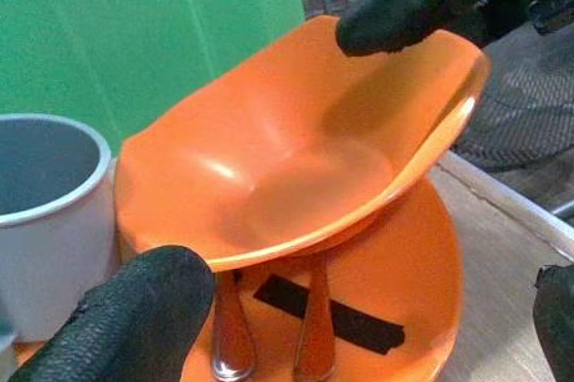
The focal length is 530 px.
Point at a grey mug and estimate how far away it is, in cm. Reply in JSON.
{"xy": [48, 250], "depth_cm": 21.0}
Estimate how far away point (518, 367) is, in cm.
23.2
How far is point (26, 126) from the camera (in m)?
0.242
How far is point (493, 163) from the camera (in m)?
0.696
